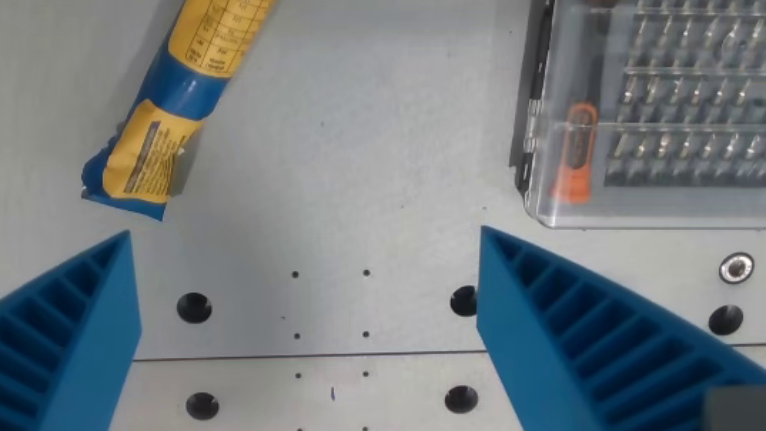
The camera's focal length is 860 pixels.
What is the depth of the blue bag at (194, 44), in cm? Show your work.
Real size ≈ 3.0 cm
Edge pixels: (171, 32), (237, 67)
Apparent size = √((237 − 171)² + (67 − 32)²) = 75 px
Depth = focal length × real size / apparent size = 860 × 3.0 / 75 = 34.4 cm
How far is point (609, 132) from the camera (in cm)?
39.1
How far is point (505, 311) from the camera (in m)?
0.14
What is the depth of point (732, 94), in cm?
38.6
